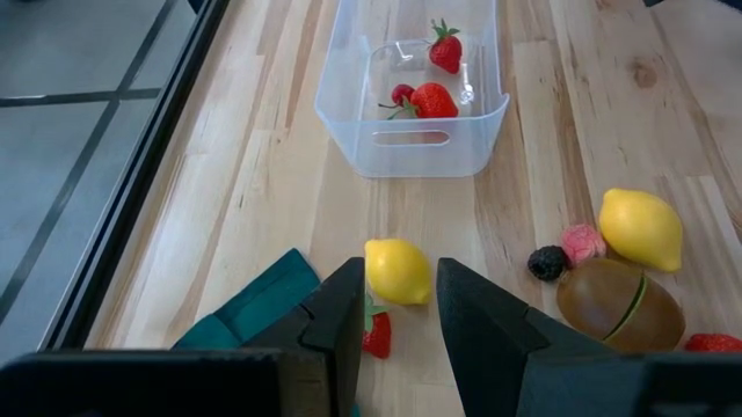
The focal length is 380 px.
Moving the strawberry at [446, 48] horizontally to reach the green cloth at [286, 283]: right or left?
left
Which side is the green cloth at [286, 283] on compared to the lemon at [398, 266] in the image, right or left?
left
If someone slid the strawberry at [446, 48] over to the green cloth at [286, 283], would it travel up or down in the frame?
down
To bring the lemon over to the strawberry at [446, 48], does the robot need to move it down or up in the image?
up
